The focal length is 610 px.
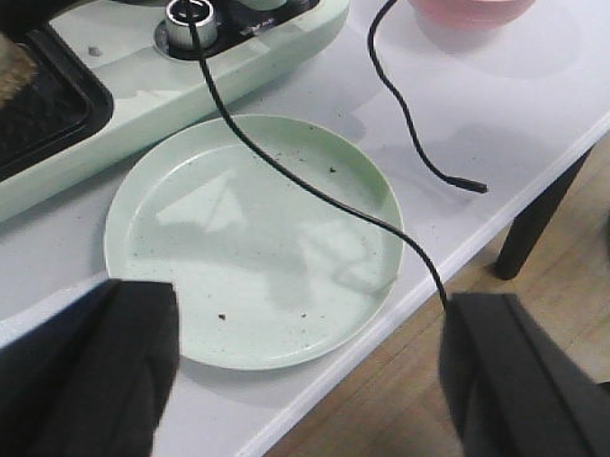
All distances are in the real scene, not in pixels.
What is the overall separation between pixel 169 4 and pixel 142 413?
0.363 meters

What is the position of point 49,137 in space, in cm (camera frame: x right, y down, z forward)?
(-15.0, -5.4, 36.0)

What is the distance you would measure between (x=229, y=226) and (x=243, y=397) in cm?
11.0

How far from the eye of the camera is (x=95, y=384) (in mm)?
87

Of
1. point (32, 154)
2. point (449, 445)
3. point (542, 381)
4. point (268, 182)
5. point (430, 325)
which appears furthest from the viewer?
point (430, 325)

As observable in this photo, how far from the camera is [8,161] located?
13.82 inches

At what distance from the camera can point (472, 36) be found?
527 mm

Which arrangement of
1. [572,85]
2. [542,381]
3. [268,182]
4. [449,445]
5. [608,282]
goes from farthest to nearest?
1. [608,282]
2. [449,445]
3. [572,85]
4. [268,182]
5. [542,381]

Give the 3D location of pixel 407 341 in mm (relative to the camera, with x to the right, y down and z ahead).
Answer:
(199, 219, 1193)

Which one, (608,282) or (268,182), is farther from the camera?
(608,282)

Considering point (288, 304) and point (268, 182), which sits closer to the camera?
point (288, 304)

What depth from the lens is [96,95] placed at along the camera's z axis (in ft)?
1.258

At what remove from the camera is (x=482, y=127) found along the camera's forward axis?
47.0cm

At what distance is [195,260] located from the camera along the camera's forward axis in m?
0.388

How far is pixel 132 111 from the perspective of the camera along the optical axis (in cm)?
37.9

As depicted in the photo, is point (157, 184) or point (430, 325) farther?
point (430, 325)

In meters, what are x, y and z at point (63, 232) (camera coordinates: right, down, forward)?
(-0.156, 0.002, 0.399)

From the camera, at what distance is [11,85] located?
0.314 m

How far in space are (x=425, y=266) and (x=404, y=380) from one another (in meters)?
0.802

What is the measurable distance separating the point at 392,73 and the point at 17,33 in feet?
0.935

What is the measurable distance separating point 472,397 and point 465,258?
1.060 ft

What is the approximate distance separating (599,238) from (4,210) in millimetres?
1300

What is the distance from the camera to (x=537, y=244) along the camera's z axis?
4.403 feet
